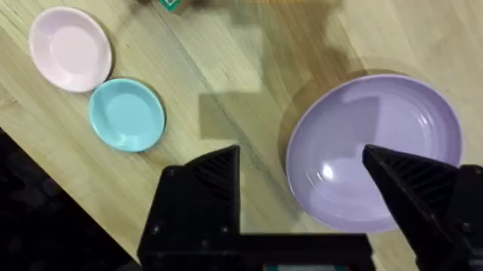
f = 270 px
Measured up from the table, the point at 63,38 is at 0mm.
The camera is 296mm above the table.
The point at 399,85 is 16mm above the table.
